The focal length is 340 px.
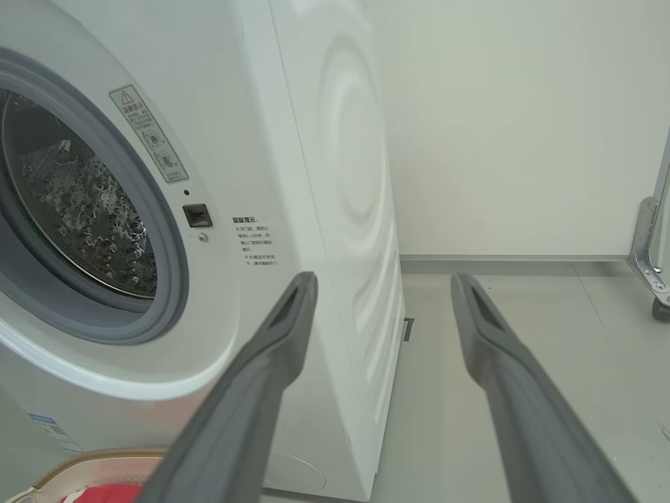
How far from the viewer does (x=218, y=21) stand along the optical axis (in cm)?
24.0

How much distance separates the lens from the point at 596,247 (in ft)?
2.770

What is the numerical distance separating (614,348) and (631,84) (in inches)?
22.30

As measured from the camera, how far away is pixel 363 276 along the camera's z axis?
0.498 meters

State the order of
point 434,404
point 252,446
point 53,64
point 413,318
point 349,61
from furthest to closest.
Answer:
1. point 413,318
2. point 434,404
3. point 349,61
4. point 53,64
5. point 252,446

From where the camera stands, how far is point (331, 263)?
371 mm

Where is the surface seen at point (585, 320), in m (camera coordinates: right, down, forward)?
(0.606, 0.164, 0.763)

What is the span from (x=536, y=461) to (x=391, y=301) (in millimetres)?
671

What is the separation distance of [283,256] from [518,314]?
2.471 feet

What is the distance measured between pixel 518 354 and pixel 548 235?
95.1 centimetres

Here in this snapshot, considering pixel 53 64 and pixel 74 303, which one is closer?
pixel 53 64

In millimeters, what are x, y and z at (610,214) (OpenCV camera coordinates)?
(689, -98, 799)

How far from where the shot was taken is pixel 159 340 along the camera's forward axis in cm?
44.2

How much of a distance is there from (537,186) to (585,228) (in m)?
0.177

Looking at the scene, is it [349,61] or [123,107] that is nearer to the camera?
[123,107]

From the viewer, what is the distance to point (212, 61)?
9.95 inches

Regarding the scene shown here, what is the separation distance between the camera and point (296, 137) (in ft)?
1.003

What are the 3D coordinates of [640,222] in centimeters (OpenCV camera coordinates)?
(76.2, -7.6, 78.3)

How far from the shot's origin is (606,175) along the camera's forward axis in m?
0.764

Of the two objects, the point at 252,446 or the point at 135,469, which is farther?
the point at 135,469

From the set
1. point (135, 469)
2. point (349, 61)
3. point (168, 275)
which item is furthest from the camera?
point (135, 469)

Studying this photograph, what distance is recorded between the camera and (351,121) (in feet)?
1.504
